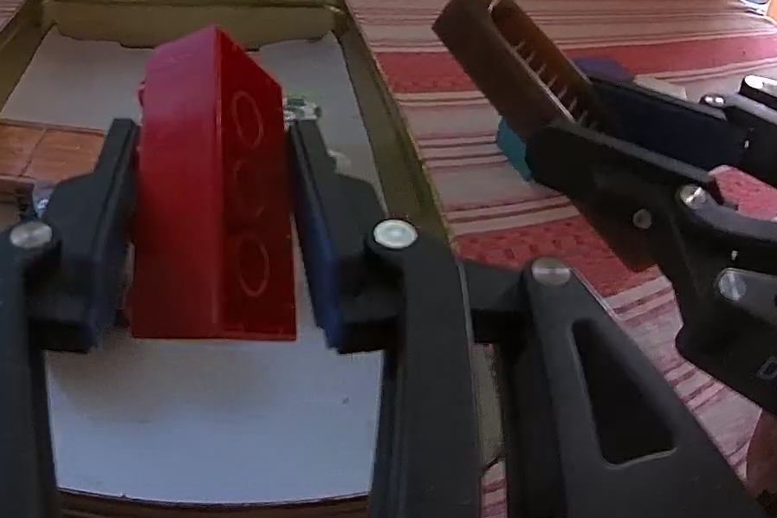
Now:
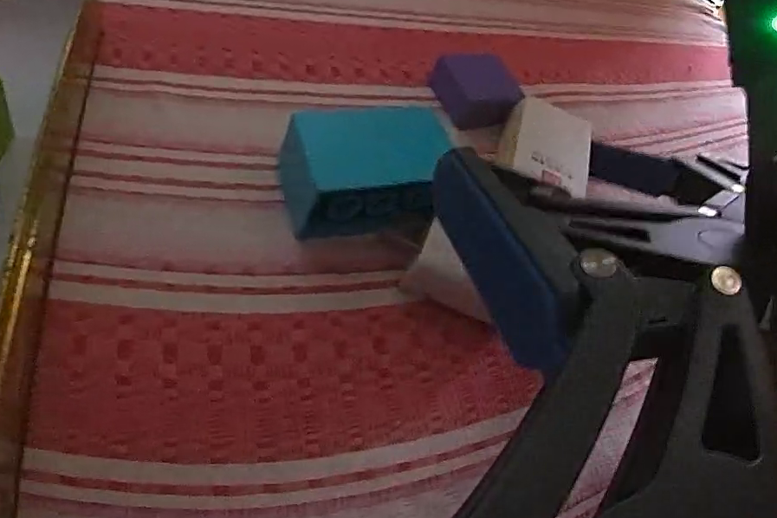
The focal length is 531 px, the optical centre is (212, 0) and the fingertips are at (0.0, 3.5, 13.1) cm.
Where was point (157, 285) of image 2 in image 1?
[458, 220]
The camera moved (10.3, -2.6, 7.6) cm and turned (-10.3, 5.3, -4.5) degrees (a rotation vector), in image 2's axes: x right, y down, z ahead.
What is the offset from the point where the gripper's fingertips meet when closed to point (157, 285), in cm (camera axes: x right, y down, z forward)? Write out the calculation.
Same point in image 1: (458, 220)
Lens distortion: too large to triangulate
Depth ≈ 15.9 cm
Right of the camera ≈ -1.9 cm
Down from the camera ≈ 9.5 cm
From the fingertips = (right, down, depth) - fingertips = (-1.9, 9.5, 15.9) - (0.0, 3.5, 13.1) = (-1.9, 6.0, 2.8) cm
Would closing now pinch that exact spot? no
